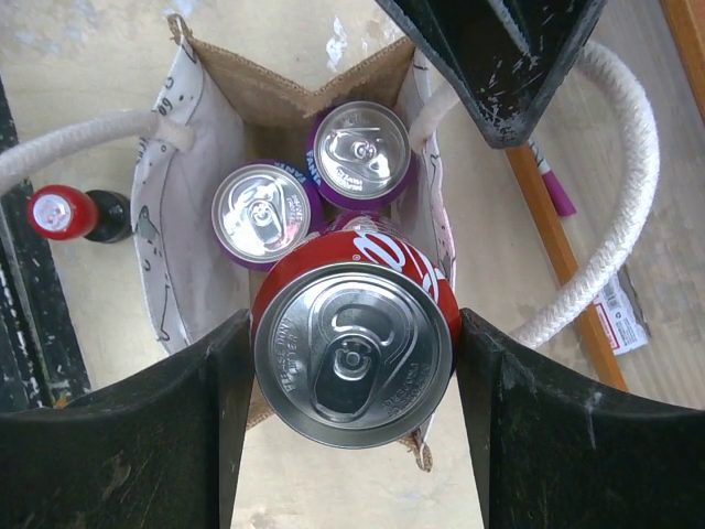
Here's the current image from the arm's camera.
Q1. How far away from the viewer does the spot at (430, 211) sit?
(a) 8 centimetres (b) 14 centimetres (c) 23 centimetres (d) 5 centimetres
A1. c

Q2. How far away from the viewer does the spot at (353, 313) sit?
(a) 6 centimetres (b) 11 centimetres (c) 22 centimetres (d) 3 centimetres
A2. b

Q3. How far away from the viewer does the spot at (570, 453) sit?
(a) 4 centimetres (b) 6 centimetres
A3. b

